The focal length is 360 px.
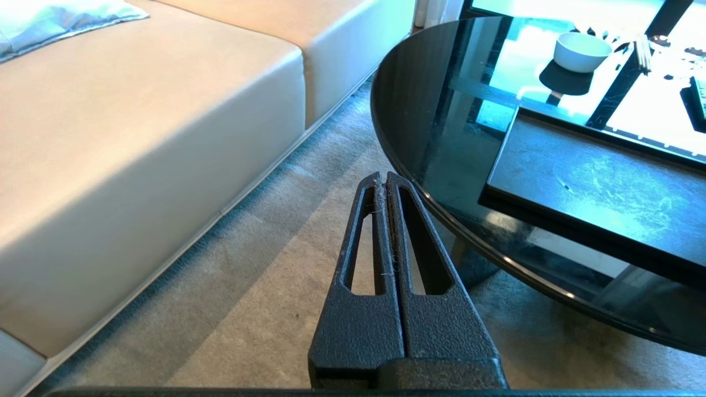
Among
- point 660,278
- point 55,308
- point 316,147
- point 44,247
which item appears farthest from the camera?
point 316,147

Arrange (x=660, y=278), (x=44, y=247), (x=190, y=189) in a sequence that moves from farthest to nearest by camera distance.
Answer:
1. (x=190, y=189)
2. (x=44, y=247)
3. (x=660, y=278)

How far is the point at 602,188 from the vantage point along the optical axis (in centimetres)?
55.1

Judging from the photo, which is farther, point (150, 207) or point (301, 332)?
point (301, 332)

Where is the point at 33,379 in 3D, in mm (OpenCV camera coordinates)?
(-545, 295, 622)

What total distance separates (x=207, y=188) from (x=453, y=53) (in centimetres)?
64.7

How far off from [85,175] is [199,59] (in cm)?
38.8

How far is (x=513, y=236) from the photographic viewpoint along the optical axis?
1.612 feet

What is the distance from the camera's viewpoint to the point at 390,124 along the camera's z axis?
65.2cm

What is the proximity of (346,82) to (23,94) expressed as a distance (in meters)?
0.841

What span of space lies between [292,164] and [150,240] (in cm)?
62.1

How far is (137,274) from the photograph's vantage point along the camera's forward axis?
28.01 inches

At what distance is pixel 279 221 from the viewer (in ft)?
3.526

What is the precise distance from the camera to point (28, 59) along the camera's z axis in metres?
0.740

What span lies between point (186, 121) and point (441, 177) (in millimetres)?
465

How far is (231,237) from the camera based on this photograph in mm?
1019

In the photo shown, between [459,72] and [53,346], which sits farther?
[459,72]

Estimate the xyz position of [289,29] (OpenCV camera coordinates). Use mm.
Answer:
(-171, -482, 982)

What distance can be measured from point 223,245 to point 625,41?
3.995ft

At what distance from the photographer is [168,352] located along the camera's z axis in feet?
2.619

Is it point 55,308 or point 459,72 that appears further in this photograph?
point 459,72

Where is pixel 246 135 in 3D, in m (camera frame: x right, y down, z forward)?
(-0.247, -0.164, 0.846)

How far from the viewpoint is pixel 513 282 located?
0.947 meters
